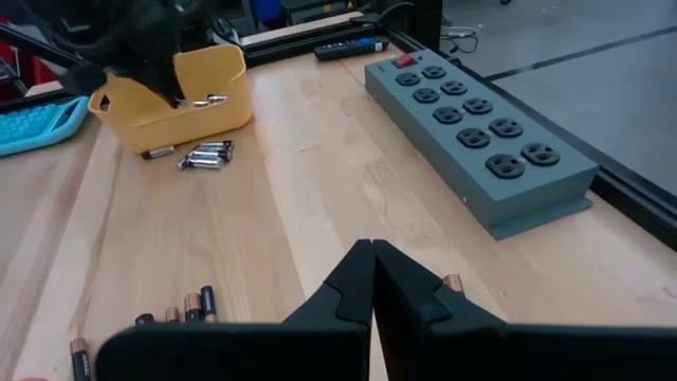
<question>Which direction should a lid resting on the grey power strip be shifted in the image to cover the black-and-copper battery located at (191, 302) instead, left or right?
1: left
2: right</question>
<answer>1</answer>
<question>If a card slides sideways across the lens and the black-and-copper battery located at (191, 302) is still visible after the grey power strip is hidden, which side did the card come from, left or right?
1: left
2: right</question>
<answer>2</answer>
